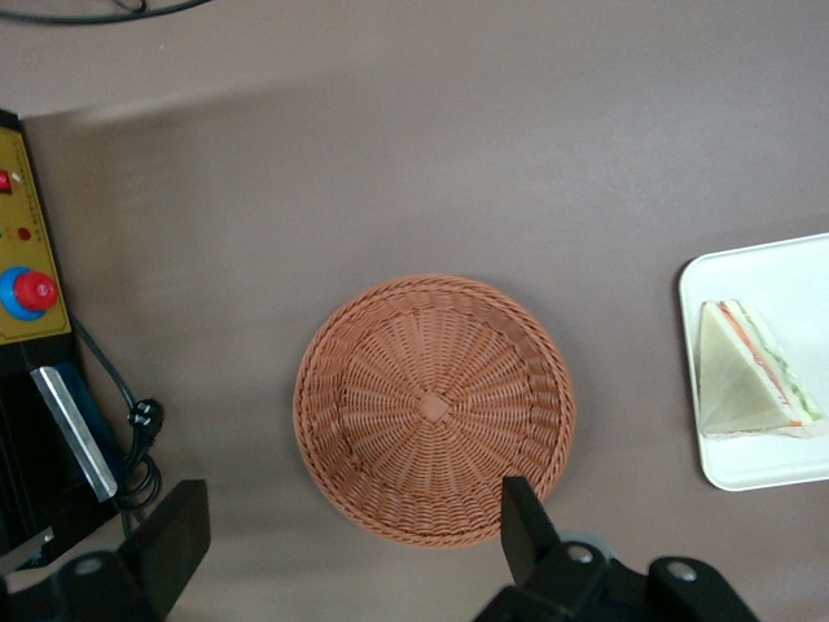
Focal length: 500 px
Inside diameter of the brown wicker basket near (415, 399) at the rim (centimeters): 27.5
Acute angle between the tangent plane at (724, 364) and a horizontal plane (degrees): 78
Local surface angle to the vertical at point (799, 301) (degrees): 90
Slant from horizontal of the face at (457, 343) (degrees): 3
